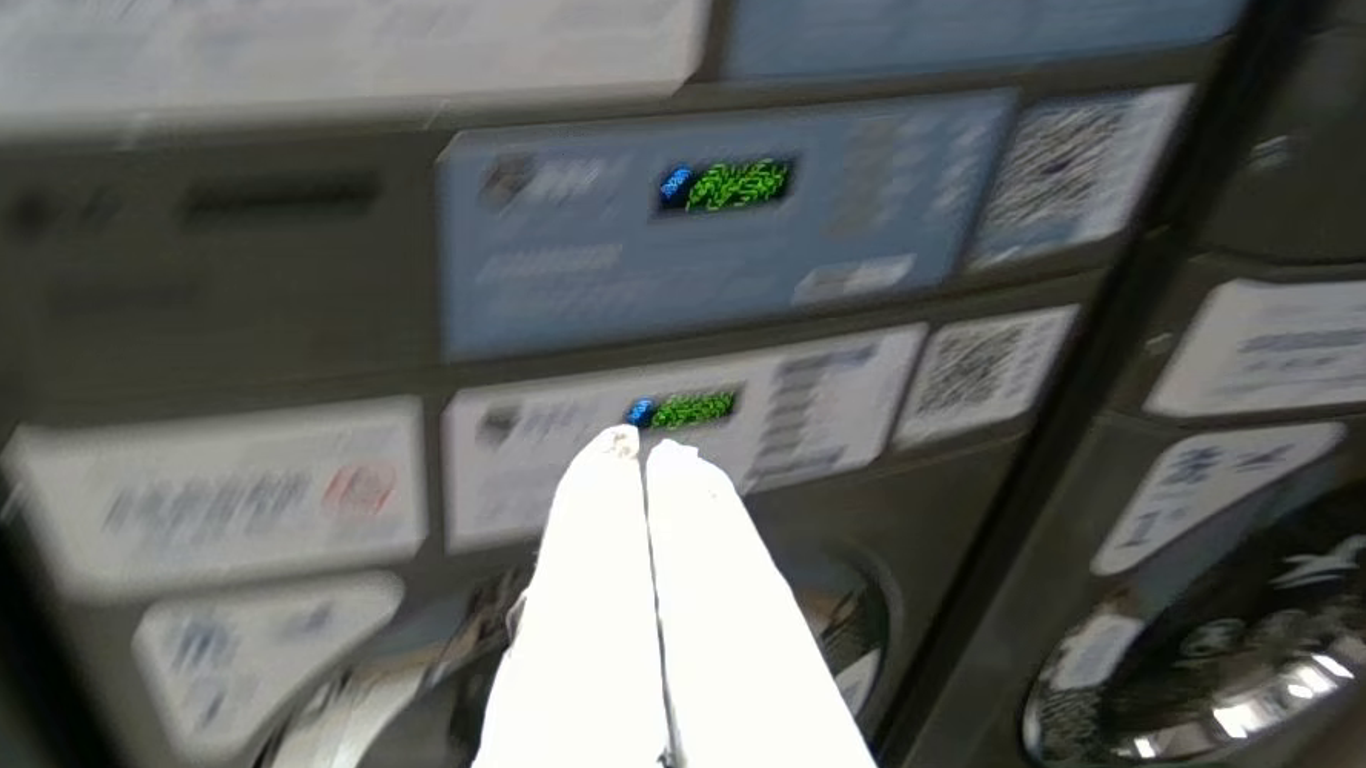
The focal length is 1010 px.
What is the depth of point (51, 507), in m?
0.50
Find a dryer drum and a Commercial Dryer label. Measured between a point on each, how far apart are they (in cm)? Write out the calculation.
Dryer drum: pixel (1296, 605), depth ≈ 97.2 cm
Commercial Dryer label: pixel (265, 493), depth ≈ 52.1 cm
Difference in the image plane ≈ 88.7 cm
Depth difference = 97.2 − 52.1 = 45.1 cm
Distance = √(difference in the image plane² + depth difference²) = √(88.7² + 45.1²) = 99.5 cm
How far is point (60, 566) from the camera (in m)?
0.53
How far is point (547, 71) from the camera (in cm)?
40.2
